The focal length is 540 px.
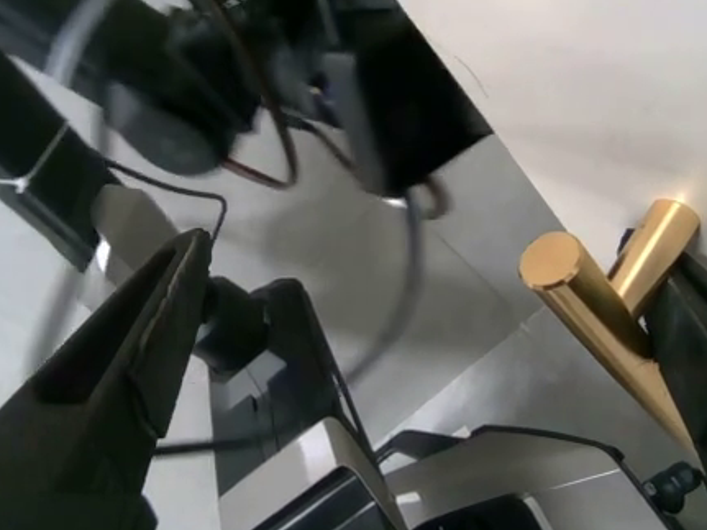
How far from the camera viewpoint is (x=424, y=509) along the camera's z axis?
2.840 feet

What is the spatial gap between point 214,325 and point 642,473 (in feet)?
1.955

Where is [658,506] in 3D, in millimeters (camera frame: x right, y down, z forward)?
(382, 302, 660)

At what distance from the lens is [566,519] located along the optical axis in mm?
714

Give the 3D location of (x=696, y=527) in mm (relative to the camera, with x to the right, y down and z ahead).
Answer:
(405, 311, 622)

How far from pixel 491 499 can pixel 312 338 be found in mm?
362

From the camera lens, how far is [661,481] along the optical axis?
665 mm

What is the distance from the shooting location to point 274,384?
676 mm

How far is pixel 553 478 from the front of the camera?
76.1cm

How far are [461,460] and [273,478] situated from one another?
40.4cm

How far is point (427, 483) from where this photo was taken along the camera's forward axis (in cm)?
89.5

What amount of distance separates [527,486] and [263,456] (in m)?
0.404

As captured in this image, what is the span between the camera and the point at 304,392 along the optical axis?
639mm

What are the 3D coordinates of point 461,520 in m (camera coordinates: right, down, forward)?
(0.153, 0.362, 0.761)

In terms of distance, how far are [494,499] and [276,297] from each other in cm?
42.8

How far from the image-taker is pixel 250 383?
0.702 metres

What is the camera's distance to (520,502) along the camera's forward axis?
76.4 cm

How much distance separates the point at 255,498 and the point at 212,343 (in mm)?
193
